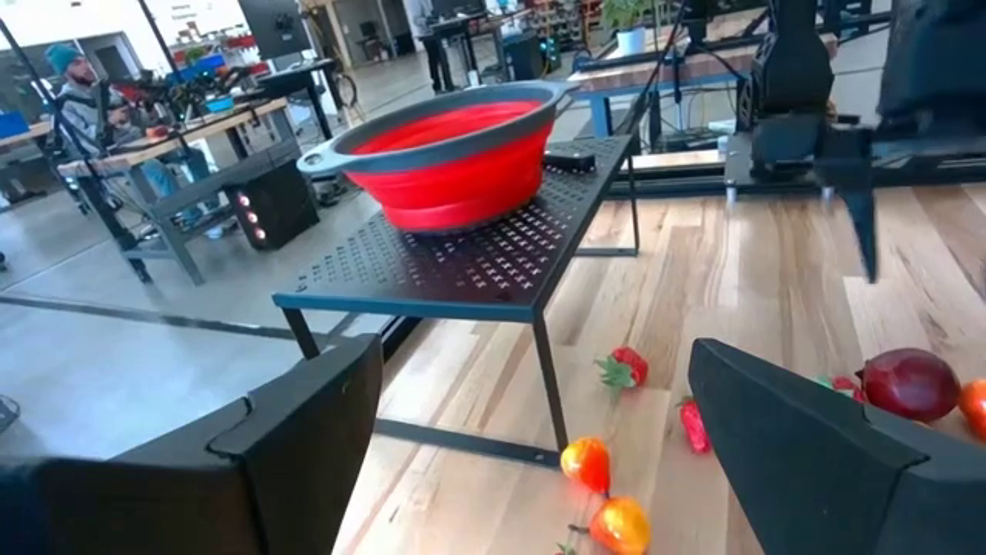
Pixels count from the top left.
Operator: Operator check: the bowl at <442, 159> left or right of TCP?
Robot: left
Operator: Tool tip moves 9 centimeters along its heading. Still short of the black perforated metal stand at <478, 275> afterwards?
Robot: yes
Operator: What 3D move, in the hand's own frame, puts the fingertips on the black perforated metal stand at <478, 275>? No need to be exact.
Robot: left 2 centimeters, down 5 centimeters and forward 22 centimeters
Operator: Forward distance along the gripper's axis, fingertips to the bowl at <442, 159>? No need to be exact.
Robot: 25 centimeters
